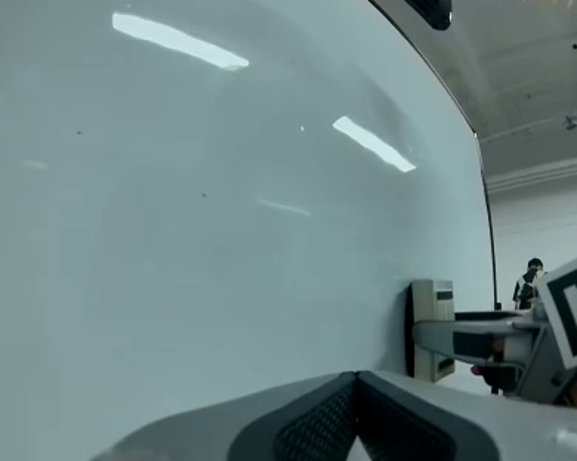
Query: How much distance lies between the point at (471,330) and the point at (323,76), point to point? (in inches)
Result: 11.7 in
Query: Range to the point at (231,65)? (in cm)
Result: 17.7 cm
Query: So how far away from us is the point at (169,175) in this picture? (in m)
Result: 0.139 m
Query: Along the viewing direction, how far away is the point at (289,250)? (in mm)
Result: 170 mm
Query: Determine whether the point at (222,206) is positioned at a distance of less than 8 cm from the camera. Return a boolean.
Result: False
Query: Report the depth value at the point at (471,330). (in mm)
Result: 128 mm
